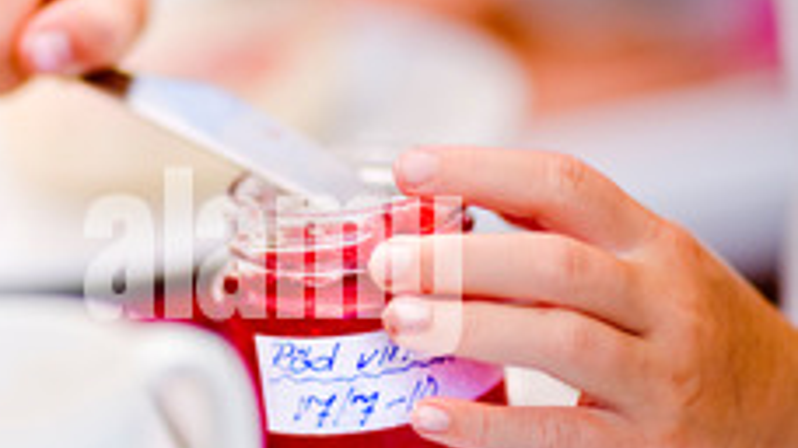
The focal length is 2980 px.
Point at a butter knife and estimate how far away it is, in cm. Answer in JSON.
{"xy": [232, 134], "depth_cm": 68.7}
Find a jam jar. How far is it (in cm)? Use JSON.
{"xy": [341, 351], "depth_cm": 65.3}
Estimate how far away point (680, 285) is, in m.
0.654
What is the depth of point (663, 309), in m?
0.648
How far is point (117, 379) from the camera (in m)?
0.534
